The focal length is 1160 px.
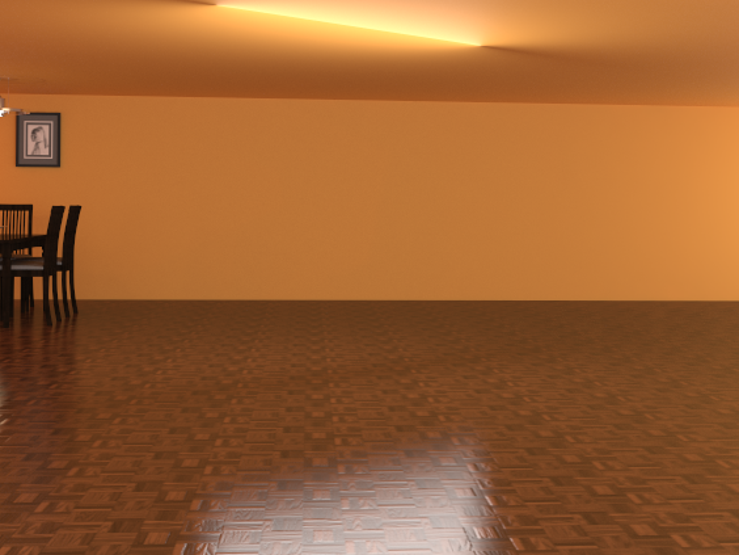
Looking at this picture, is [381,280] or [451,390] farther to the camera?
[381,280]

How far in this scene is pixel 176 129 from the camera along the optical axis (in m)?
9.84

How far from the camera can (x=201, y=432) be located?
435cm

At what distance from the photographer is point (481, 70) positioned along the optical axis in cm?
750

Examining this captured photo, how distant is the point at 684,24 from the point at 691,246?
498 centimetres

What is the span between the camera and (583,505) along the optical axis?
332cm

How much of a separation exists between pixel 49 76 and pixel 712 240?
18.8 ft

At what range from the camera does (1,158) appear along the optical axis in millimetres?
9789

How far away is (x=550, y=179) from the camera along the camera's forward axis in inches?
395

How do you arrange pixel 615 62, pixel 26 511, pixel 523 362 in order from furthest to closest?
pixel 615 62
pixel 523 362
pixel 26 511

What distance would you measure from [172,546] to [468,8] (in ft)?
9.78

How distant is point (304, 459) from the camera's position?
3.90 metres

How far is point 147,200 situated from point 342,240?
5.52 feet

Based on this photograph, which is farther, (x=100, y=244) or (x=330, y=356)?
(x=100, y=244)

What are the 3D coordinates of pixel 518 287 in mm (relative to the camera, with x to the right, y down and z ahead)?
(1295, 90, 10089)

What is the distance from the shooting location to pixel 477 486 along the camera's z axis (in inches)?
139

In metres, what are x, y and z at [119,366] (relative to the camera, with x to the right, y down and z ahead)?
(-1.27, 0.45, 6.01)

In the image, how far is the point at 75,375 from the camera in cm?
570

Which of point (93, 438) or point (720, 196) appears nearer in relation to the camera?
point (93, 438)

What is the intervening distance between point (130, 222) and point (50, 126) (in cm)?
103

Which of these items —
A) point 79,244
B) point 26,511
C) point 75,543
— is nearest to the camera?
point 75,543

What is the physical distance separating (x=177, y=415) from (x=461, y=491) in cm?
159

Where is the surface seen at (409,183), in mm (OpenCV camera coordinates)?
(345, -814, 9977)
